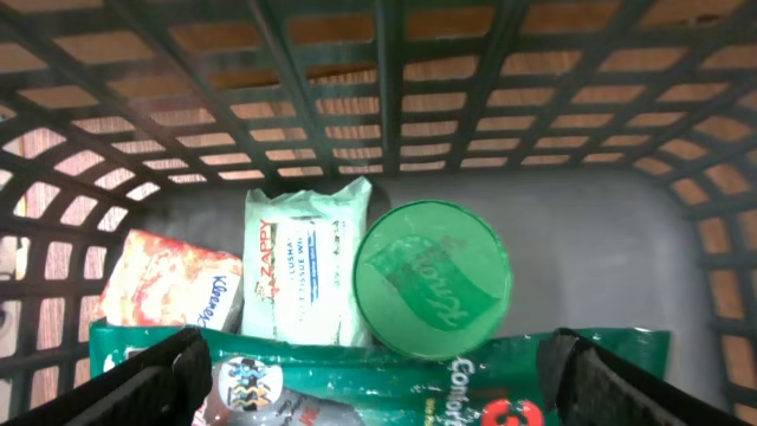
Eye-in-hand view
the green lid seen at (432,277) grip opening ... 0.06 meters
estimated depth of the green lid seen at (432,277) ... 0.16 meters
